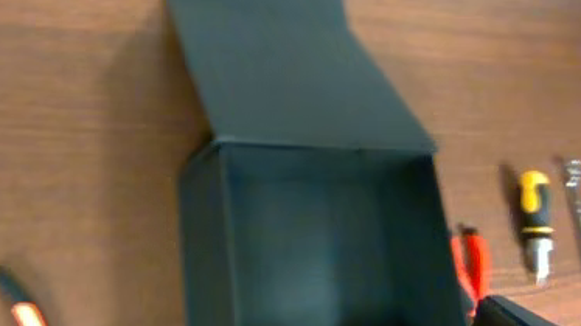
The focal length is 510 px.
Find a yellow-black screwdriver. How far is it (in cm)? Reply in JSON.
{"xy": [536, 222], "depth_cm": 53.8}
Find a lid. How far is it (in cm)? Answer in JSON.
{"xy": [294, 90], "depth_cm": 40.4}
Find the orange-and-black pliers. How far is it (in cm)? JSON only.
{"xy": [468, 241], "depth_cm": 50.8}
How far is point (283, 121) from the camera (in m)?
0.37
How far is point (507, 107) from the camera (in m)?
0.60
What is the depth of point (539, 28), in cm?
69.1
